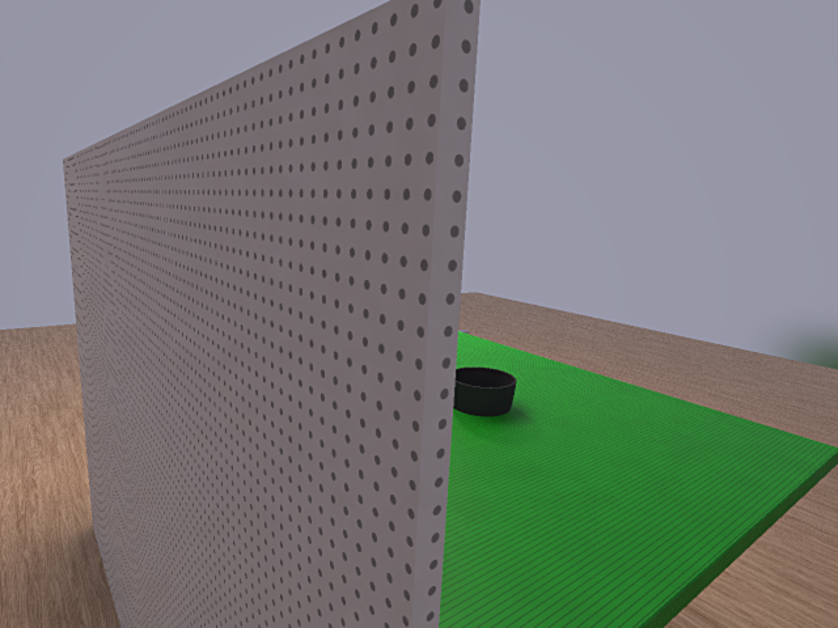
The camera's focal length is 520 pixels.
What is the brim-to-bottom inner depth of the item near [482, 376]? 6 cm
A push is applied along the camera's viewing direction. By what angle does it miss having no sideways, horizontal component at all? 79°
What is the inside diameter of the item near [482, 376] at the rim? 13 cm
